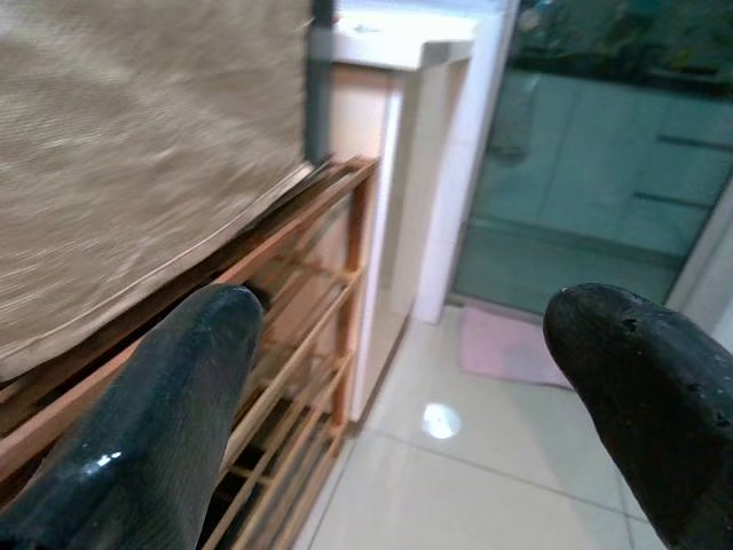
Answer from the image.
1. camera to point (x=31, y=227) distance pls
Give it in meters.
0.206 meters
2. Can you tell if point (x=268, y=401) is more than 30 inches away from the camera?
no
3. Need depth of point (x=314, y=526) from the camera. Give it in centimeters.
83.2 centimeters
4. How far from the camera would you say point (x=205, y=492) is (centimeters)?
7.5 centimeters
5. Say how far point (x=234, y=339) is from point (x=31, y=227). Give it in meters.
0.177 meters
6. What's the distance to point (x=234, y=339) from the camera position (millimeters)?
85 millimeters
